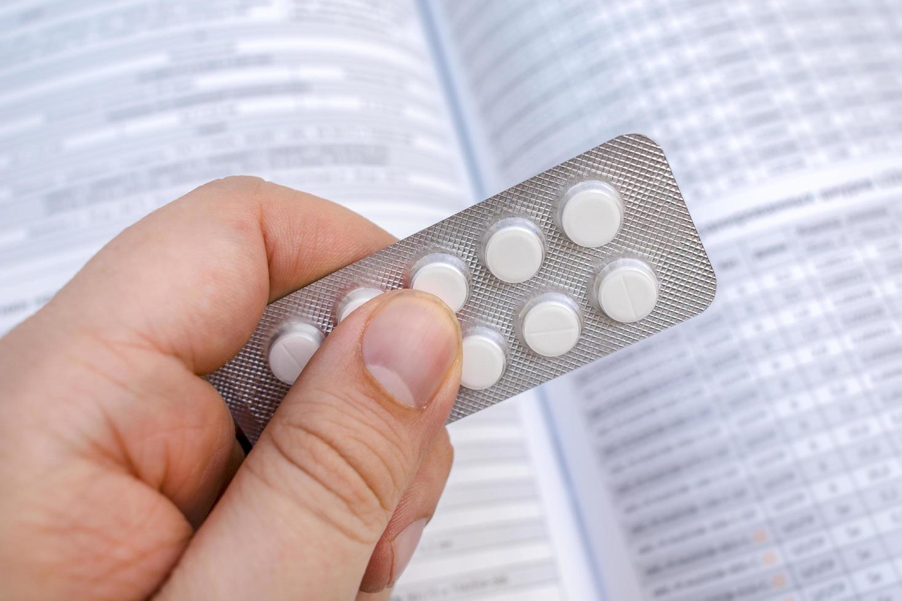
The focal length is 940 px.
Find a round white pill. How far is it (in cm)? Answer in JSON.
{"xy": [591, 213], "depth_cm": 12.9}
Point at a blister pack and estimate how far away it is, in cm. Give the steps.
Location: (512, 283)
Edges: (208, 376), (692, 225)
Apparent span = sqrt((692 - 208)^2 + (376 - 225)^2) = 507 px
Actual span: about 7.2 cm
Depth = focal length * actual span / apparent span = 940 * 7.2 / 507 = 13.3 cm
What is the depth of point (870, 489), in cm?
16.8
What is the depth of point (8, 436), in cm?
10.9
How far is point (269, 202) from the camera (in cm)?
14.0
